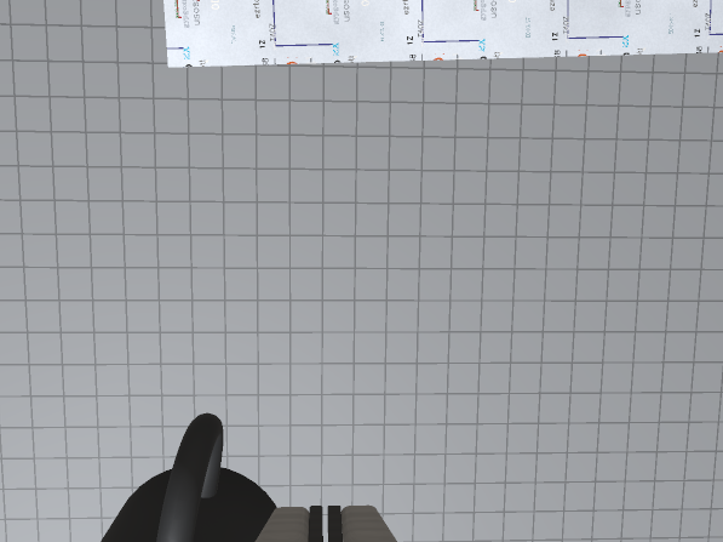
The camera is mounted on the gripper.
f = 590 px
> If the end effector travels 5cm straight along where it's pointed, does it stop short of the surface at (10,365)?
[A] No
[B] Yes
[B]
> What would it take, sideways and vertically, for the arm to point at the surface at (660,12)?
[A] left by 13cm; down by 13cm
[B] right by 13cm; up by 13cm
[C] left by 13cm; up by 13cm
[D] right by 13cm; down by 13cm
[B]
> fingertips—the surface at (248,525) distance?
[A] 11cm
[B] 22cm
[A]
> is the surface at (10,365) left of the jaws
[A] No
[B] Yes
[B]
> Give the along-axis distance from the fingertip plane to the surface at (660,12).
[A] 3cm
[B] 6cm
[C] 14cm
[C]
